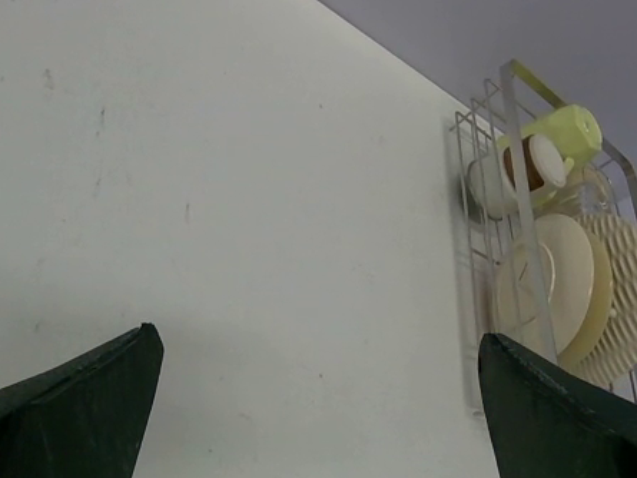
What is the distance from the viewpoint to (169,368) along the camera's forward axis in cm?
36.1

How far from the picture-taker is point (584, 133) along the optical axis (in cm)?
62.7

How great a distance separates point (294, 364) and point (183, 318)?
94mm

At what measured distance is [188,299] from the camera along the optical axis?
388 millimetres

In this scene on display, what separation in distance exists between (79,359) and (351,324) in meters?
0.370

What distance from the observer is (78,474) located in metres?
0.103

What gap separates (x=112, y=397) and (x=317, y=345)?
0.332 m

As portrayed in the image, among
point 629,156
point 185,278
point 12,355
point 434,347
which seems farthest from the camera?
point 629,156

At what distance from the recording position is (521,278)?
530 mm

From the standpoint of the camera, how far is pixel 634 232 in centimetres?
51.3

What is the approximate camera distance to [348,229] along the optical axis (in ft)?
1.705

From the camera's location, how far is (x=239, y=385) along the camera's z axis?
38.7 cm

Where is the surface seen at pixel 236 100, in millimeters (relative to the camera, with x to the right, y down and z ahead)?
(-69, -117, 491)

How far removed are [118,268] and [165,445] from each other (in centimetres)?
11.6

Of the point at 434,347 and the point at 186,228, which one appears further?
the point at 434,347

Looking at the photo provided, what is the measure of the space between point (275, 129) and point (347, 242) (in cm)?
11.9

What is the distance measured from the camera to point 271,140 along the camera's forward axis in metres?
0.499

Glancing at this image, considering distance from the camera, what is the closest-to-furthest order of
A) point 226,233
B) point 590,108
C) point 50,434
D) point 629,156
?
1. point 50,434
2. point 226,233
3. point 590,108
4. point 629,156

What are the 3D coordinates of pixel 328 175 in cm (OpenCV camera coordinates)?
(1.0, -5.9, 53.1)

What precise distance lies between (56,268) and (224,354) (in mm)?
121

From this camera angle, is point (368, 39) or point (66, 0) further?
point (368, 39)

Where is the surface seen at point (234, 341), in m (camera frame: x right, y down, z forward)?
(-0.060, 0.073, 0.399)

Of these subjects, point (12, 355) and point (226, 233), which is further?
point (226, 233)
